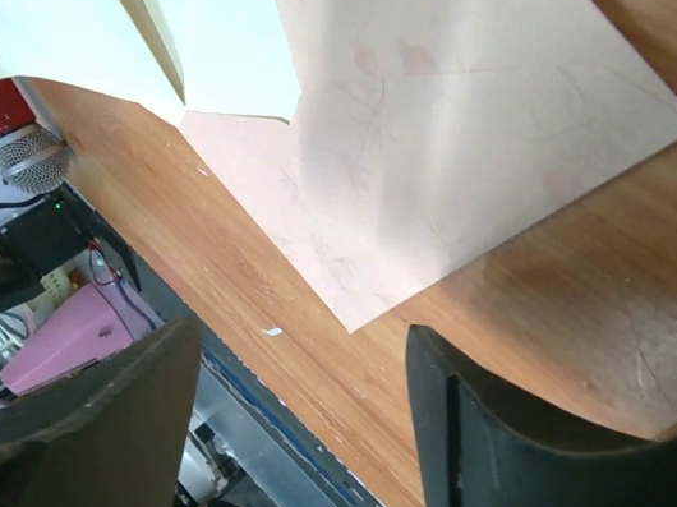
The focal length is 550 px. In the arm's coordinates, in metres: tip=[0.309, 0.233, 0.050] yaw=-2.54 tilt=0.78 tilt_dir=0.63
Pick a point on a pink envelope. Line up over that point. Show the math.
Pink envelope: pixel (452, 128)
Spot straight below the gripper: (390, 254)
Error right in the picture ≈ 0.014 m
Error up in the picture ≈ 0.055 m
Picture right, in the arm's axes = (cos(yaw), sin(yaw)) = (cos(-2.54), sin(-2.54)) = (-0.824, -0.566)
Picture up, in the arm's axes = (-sin(yaw), cos(yaw)) = (0.566, -0.824)
Move = error right · picture right + error up · picture up = 0.014 · (-0.824, -0.566) + 0.055 · (0.566, -0.824) = (0.020, -0.053) m
Goal = tip + move = (0.309, 0.233) + (0.020, -0.053) = (0.329, 0.180) m
Distance to move = √(0.020² + (-0.053)²) = 0.057 m
Lined up to begin with (within 0.02 m)? 0.057 ≥ 0.02, so no
